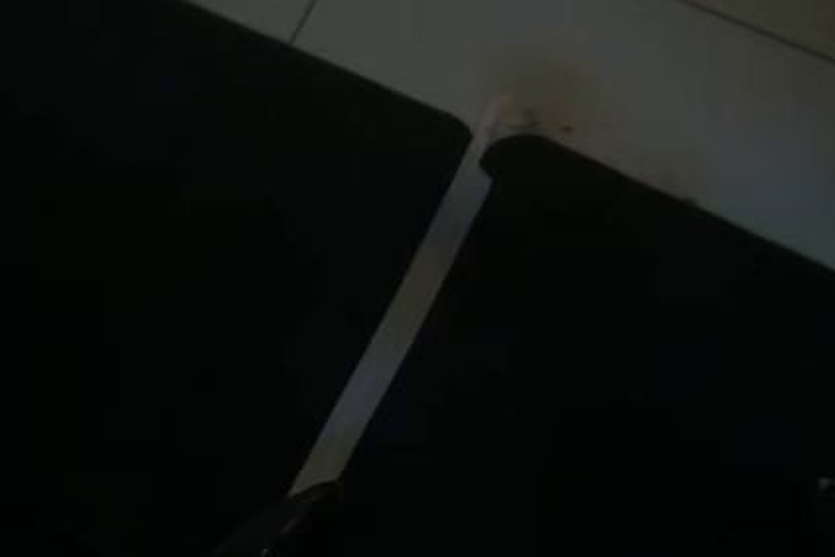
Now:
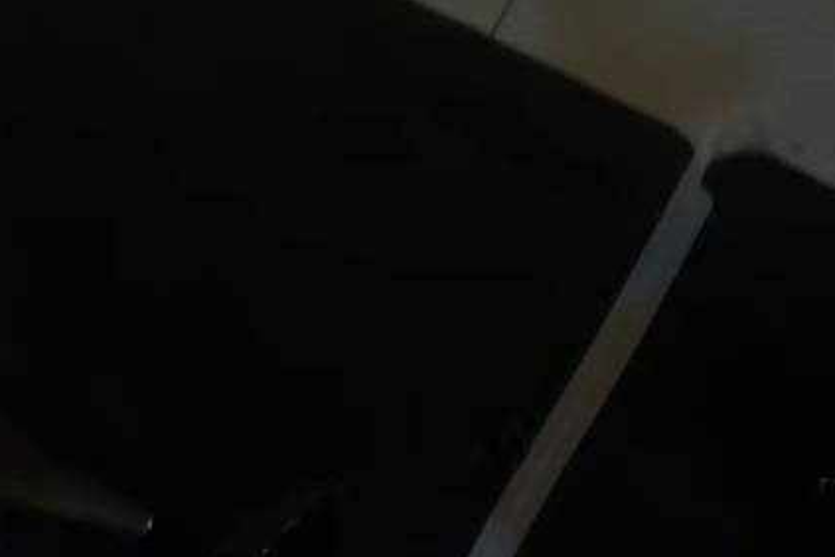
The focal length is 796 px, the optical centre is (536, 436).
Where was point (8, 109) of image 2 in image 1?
out of view
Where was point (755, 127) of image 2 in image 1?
[527, 112]
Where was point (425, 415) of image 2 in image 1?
[235, 388]
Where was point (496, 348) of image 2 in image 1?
[299, 322]
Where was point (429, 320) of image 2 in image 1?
[237, 301]
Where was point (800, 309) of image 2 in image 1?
[574, 271]
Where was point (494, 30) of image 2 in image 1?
[292, 39]
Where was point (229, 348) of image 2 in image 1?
[51, 337]
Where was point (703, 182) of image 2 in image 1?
[482, 163]
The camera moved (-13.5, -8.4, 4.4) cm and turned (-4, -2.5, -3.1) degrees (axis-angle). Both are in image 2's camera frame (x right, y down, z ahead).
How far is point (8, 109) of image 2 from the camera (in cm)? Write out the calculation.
In image 1: out of view, so can't triangulate
Depth ≈ 68.2 cm
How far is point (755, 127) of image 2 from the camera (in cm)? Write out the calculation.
In image 1: (527, 112)
Lens distortion: small
Corrected for the turn = (527, 112) rotated by (4, 2.5, 3.1) degrees = (582, 46)
Shift in x = 582 - 755 = -173 px
Pixels from centre = 582 - 536 = 46 px
Depth = (focal length × move right - pixels from centre × move ahead) / shift = (796 × (-13.5) - 46 × 4.4) / (-173) = (-10746 - 202.4) / (-173) = -10948.4 / (-173) = 63.3 cm
